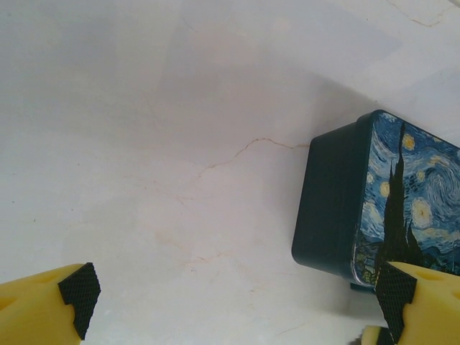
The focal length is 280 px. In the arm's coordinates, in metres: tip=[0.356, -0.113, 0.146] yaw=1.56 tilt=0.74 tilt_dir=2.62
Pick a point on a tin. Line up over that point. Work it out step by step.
Tin: at (338, 208)
Where the gripper would land: (164, 248)
Offset right in the image ≈ 0.117 m
Offset up in the image ≈ 0.027 m
Image right, in the arm's axes = (cos(yaw), sin(yaw)) = (cos(1.56), sin(1.56)) = (0.011, 1.000)
Image up, in the arm's axes = (-sin(yaw), cos(yaw)) = (-1.000, 0.011)
Move = offset right × image right + offset up × image up = 0.117 × (0.011, 1.000) + 0.027 × (-1.000, 0.011) = (-0.026, 0.117) m
Goal = tip + move = (0.356, -0.113) + (-0.026, 0.117) = (0.330, 0.004) m
Distance to move = √((-0.026)² + 0.117²) = 0.120 m
Lined up before the move (within 0.02 m)? 0.120 ≥ 0.02, so no
